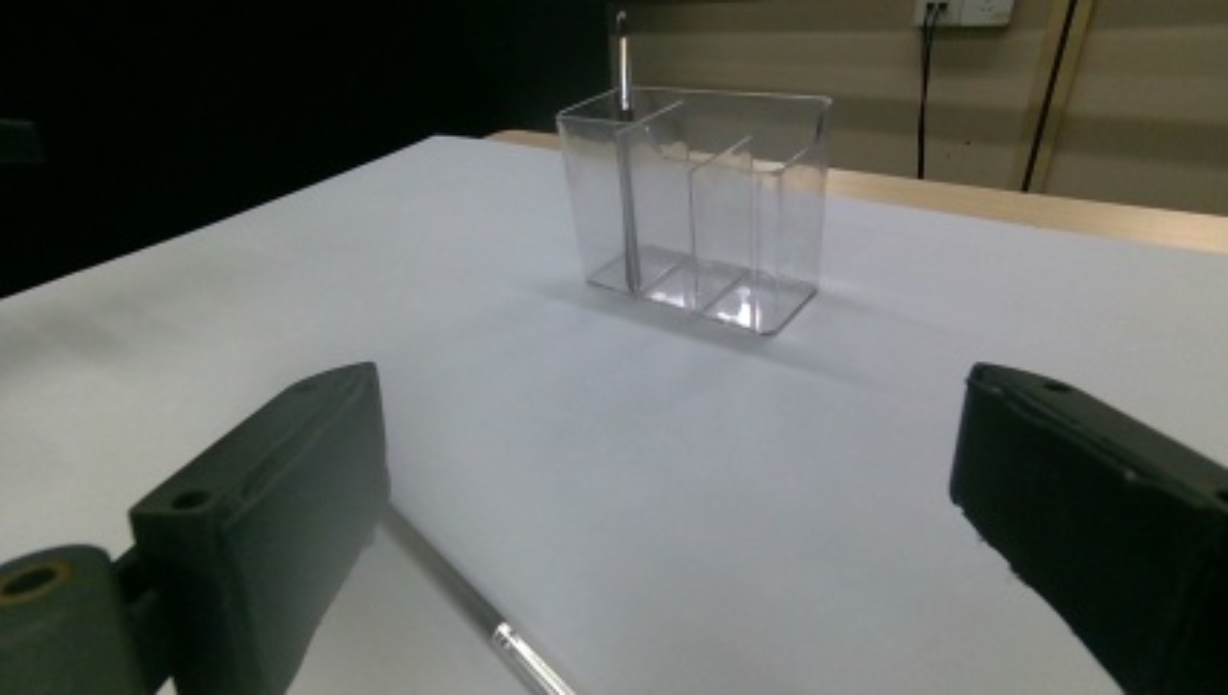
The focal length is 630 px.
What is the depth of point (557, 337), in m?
0.34
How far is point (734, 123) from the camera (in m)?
0.32
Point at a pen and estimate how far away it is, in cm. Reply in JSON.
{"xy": [479, 615], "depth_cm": 20.4}
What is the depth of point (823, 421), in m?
0.26
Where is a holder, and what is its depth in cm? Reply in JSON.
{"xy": [705, 204], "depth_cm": 29.2}
